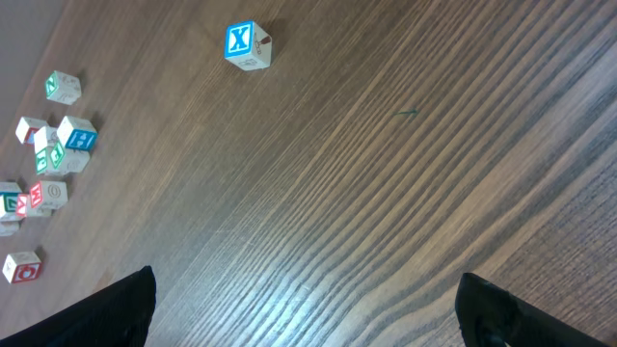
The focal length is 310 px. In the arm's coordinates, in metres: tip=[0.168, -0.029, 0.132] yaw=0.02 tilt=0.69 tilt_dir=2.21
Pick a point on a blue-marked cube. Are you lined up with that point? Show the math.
Blue-marked cube: at (247, 40)
Where the gripper would land, going straight down: (394, 243)
Offset right in the image: about -0.112 m
Offset up in the image: about 0.166 m
Image right, in the arm's axes = (cos(yaw), sin(yaw)) = (cos(0.02), sin(0.02)) = (1.000, 0.020)
Image up, in the arm's axes = (-sin(yaw), cos(yaw)) = (-0.020, 1.000)
Move = offset right * image right + offset up * image up = -0.112 * (1.000, 0.020) + 0.166 * (-0.020, 1.000) = (-0.115, 0.164) m
Target = tip + move = (0.168, -0.029) + (-0.115, 0.164) = (0.053, 0.135) m
Distance to move = sqrt((-0.115)^2 + 0.164^2) = 0.200 m
Lined up (within 0.02 m)? 0.200 >= 0.02, so no
